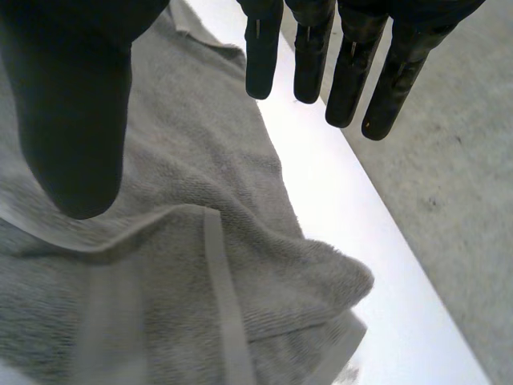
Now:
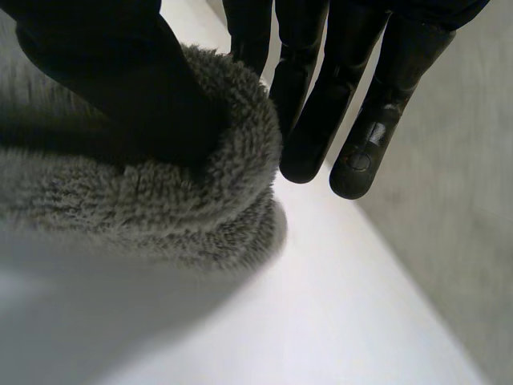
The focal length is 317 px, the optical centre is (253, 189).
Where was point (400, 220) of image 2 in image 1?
[433, 230]
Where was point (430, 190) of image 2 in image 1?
[471, 200]
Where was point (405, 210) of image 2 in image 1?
[440, 220]
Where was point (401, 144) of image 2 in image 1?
[443, 147]
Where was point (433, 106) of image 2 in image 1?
[485, 105]
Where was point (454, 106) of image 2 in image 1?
[511, 105]
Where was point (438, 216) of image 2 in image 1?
[478, 230]
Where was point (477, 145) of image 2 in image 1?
out of view
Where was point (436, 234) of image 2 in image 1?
[473, 250]
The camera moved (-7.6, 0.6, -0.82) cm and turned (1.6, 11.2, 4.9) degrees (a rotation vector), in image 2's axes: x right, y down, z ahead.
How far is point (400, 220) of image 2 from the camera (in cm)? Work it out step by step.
In image 1: (433, 230)
Lens distortion: small
With the camera's turn undone = (433, 230) rotated by (-1.6, -11.2, -4.9) degrees = (362, 223)
Disparity in x = 362 - 400 = -38 px
Pixels from centre = 362 - 253 = 109 px
Depth = (focal length × move right - pixels from centre × move ahead) / disparity = (317 × (-7.6) - 109 × (-0.82)) / (-38) = (-2409.2 - (-89.38)) / (-38) = -2319.82 / (-38) = 61.0 cm
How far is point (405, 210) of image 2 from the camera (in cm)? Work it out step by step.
In image 1: (440, 220)
Lens distortion: small
With the camera's turn undone = (440, 220) rotated by (-1.6, -11.2, -4.9) degrees = (367, 214)
Disparity in x = 367 - 405 = -38 px
Pixels from centre = 367 - 253 = 114 px
Depth = (focal length × move right - pixels from centre × move ahead) / disparity = (317 × (-7.6) - 114 × (-0.82)) / (-38) = (-2409.2 - (-93.48)) / (-38) = -2315.72 / (-38) = 60.9 cm
